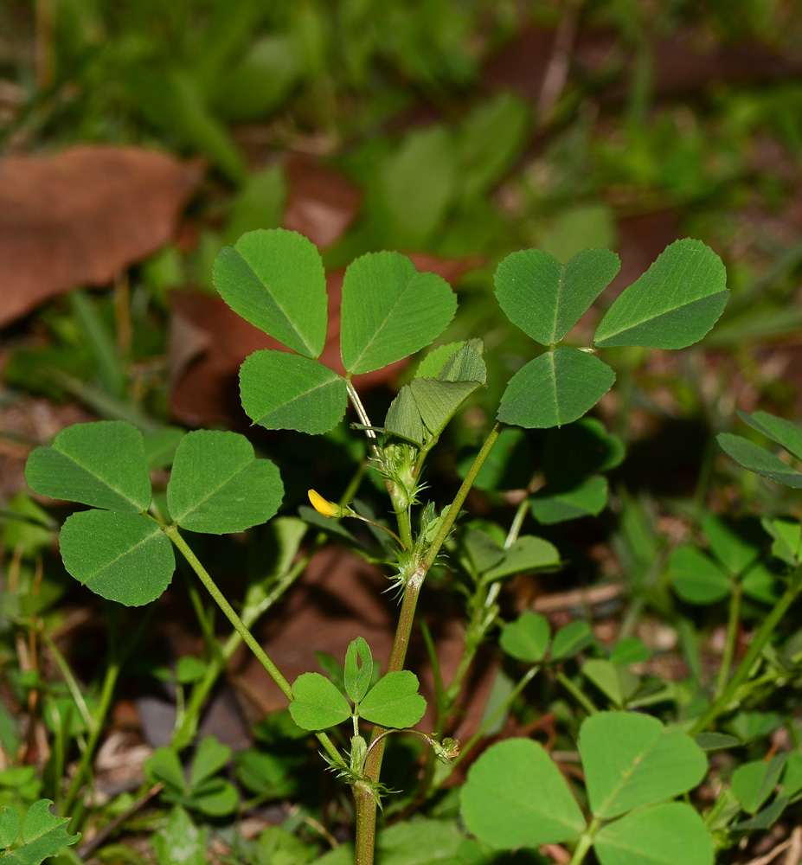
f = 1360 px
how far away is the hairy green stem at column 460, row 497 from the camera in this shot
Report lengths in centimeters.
15.4
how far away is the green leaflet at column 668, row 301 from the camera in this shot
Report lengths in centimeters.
16.4
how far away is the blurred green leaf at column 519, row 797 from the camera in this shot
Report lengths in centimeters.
15.3
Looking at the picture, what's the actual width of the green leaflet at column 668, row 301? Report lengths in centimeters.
1.0
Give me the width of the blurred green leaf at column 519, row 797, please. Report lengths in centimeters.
1.4
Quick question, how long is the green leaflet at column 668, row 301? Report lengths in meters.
0.018
